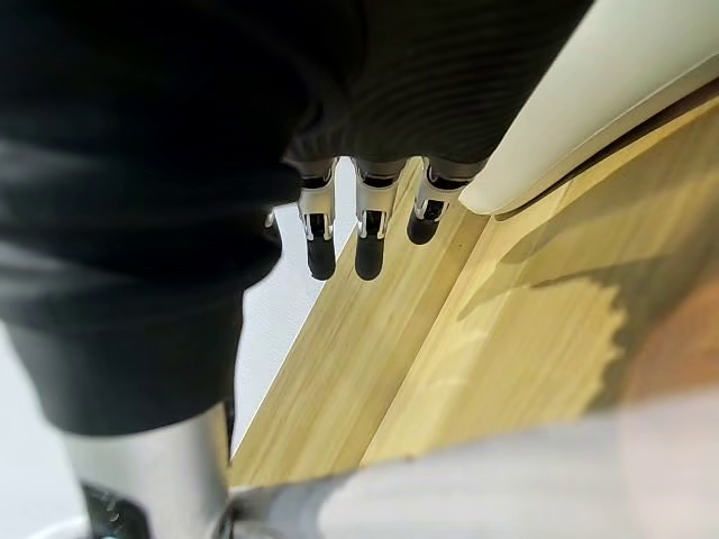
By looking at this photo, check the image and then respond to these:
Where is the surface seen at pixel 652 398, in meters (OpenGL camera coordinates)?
(0.065, -0.025, -0.073)

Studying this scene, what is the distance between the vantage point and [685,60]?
11.6 centimetres

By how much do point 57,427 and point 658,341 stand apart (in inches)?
4.82

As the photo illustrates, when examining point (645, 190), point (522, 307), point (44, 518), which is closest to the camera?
point (645, 190)

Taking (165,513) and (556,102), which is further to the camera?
(556,102)

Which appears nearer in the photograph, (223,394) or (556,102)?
(223,394)

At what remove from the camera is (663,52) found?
0.389ft

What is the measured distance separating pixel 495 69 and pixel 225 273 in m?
0.059

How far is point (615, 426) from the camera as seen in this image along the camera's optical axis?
0.063m

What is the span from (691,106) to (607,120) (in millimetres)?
32

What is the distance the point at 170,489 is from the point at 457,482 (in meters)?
0.061

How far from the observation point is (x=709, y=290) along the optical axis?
0.074 metres

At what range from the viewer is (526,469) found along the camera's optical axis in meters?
0.070

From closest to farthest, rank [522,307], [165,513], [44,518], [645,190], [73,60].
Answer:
1. [73,60]
2. [165,513]
3. [645,190]
4. [522,307]
5. [44,518]

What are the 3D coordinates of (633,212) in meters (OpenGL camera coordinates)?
(0.094, 0.024, -0.112)

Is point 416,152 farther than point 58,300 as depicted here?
Yes

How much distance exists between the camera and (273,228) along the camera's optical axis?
66 millimetres

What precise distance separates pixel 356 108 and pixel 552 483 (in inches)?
3.22

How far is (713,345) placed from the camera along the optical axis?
0.220 ft

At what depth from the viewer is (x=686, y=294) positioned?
7.9 cm

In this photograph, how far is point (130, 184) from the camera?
4.4 cm

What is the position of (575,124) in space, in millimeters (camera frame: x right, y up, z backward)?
(102, 73, -153)

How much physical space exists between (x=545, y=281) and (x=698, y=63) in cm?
9.1
